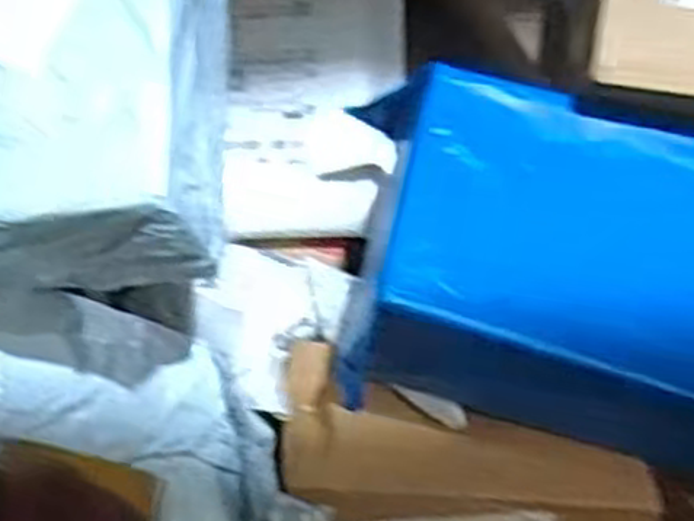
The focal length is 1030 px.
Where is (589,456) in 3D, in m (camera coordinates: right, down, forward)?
(0.136, 0.114, 0.658)

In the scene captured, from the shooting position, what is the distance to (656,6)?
0.612m

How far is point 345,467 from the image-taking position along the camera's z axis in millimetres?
645

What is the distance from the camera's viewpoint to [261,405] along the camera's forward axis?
2.165ft

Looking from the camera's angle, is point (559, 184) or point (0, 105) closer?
point (0, 105)

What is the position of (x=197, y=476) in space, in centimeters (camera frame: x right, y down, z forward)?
(-9.8, 14.1, 67.1)

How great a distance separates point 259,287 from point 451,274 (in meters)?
0.174

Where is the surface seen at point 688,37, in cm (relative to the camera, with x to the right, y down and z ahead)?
(17.6, -12.0, 60.8)

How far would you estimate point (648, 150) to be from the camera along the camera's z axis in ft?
2.068

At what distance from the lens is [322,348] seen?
27.53 inches

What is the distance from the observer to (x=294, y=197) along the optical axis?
74.2 cm

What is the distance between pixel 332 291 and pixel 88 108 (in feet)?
0.907

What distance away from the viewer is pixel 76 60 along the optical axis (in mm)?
491

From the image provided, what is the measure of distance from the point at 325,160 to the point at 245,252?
0.288 feet

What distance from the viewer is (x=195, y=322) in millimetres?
693

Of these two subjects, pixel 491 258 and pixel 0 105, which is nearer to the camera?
pixel 0 105

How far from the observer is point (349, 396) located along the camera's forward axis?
59.7 centimetres

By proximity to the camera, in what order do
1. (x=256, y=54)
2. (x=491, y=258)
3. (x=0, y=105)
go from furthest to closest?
(x=256, y=54) > (x=491, y=258) > (x=0, y=105)

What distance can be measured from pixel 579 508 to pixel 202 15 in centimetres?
35.6

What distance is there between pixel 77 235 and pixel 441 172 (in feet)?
0.706

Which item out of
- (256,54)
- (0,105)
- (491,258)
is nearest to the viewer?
(0,105)

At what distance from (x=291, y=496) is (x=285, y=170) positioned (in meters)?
0.235

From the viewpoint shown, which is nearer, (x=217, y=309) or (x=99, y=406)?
(x=99, y=406)
